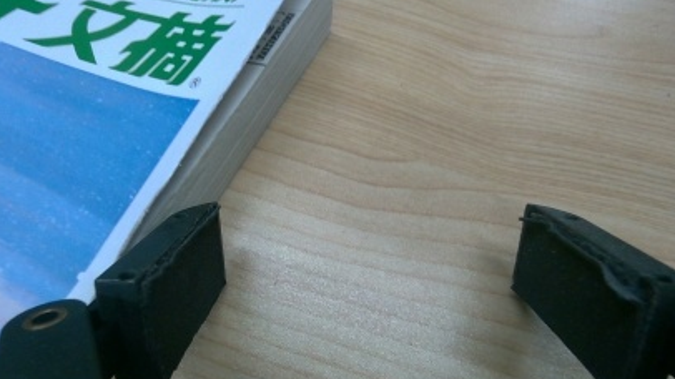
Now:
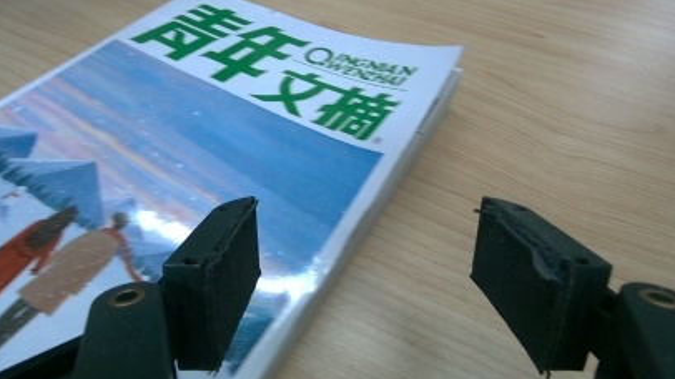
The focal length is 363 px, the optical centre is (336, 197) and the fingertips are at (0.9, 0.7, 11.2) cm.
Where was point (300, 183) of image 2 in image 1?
[78, 161]
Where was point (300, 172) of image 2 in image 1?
[81, 144]
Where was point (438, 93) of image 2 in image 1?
[286, 5]
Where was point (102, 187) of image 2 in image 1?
out of view
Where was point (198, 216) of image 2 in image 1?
out of view
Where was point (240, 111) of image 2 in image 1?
[7, 65]
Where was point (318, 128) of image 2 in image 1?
[116, 76]
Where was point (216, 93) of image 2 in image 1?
out of view
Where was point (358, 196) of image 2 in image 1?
[154, 171]
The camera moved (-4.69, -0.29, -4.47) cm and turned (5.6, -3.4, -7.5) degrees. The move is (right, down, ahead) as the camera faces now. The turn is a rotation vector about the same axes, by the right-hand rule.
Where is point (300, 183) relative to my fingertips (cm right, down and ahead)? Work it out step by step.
In image 1: (78, 161)
Lens distortion: small
With the camera's turn undone = (78, 161) rotated by (-5.6, 3.4, 7.5) degrees = (115, 167)
Parallax in x = 115 − 300 = -185 px
Pixels from centre = 115 − 336 = -221 px
Depth = (focal length × move right − pixels from centre × move ahead) / parallax = (363 × (-4.69) − (-221) × (-4.47)) / (-185) = (-1702.47 − 987.87) / (-185) = -2690.34 / (-185) = 14.5 cm
Right of the camera = (x − centre x) × depth / focal length = (300 − 336) × 14.5 / 363 = -1.4 cm
Down from the camera = (y − centre y) × depth / focal length = (183 − 197) × 14.5 / 363 = -0.6 cm
From the fingertips = (right, down, depth) − fingertips = (-1.4, -0.6, 14.5) − (0.9, 0.7, 11.2) = (-2.3, -1.3, 3.3) cm
Would closing now pinch that exact spot? no
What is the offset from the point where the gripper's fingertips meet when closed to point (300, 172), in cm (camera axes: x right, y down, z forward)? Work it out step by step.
In image 1: (81, 144)
Lens distortion: small
With the camera's turn undone = (81, 144) rotated by (-5.6, 3.4, 7.5) degrees = (121, 151)
Parallax in x = 121 − 300 = -179 px
Pixels from centre = 121 − 336 = -215 px
Depth = (focal length × move right − pixels from centre × move ahead) / parallax = (363 × (-4.69) − (-215) × (-4.47)) / (-179) = (-1702.47 − 961.05) / (-179) = -2663.52 / (-179) = 14.9 cm
Right of the camera = (x − centre x) × depth / focal length = (300 − 336) × 14.9 / 363 = -1.5 cm
Down from the camera = (y − centre y) × depth / focal length = (172 − 197) × 14.9 / 363 = -1.0 cm
From the fingertips = (right, down, depth) − fingertips = (-1.5, -1.0, 14.9) − (0.9, 0.7, 11.2) = (-2.4, -1.7, 3.7) cm
Would closing now pinch that exact spot? no
